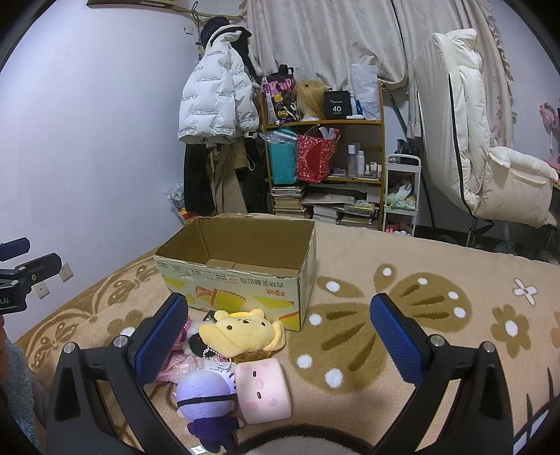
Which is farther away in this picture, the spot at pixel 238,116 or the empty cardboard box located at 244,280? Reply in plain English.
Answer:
Comparing how far the spot at pixel 238,116 and the empty cardboard box located at 244,280 are from the camera, the farther is the spot at pixel 238,116.
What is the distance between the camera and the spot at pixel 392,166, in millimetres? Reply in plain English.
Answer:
Looking through the camera, the spot at pixel 392,166 is about 945 mm away.
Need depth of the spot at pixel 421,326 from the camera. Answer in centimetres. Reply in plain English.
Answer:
The z-distance from the camera to the spot at pixel 421,326 is 25.4 cm.
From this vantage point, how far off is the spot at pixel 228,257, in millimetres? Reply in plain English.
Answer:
The spot at pixel 228,257 is at a depth of 454 mm.
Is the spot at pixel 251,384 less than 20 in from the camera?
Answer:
yes
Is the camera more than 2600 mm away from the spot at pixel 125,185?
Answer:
no
